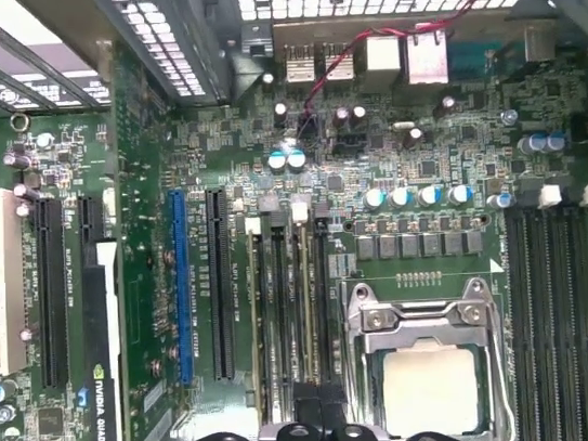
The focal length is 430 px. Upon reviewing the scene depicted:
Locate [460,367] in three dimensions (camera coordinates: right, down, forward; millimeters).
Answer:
(78, 69, 199)

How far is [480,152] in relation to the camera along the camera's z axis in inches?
8.39

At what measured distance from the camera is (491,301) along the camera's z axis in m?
0.206

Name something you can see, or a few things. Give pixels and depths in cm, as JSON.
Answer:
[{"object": "CPU socket", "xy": [426, 373], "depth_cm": 19.9}]

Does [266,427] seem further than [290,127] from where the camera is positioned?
No

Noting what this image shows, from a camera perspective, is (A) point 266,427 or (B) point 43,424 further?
(B) point 43,424

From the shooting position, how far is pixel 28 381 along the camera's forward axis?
20.4 cm

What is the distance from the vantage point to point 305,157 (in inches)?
8.36

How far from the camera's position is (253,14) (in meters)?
0.173

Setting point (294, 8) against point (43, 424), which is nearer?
point (294, 8)

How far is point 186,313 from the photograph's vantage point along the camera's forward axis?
204 mm

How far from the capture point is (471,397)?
0.648 ft

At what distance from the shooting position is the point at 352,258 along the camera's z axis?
20.9 cm

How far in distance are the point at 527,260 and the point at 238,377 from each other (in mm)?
152

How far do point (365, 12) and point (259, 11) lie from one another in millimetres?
43

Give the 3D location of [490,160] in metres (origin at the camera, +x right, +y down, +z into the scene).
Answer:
(0.097, -0.029, 0.213)

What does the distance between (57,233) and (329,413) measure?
156mm

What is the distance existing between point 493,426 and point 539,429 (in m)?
0.025
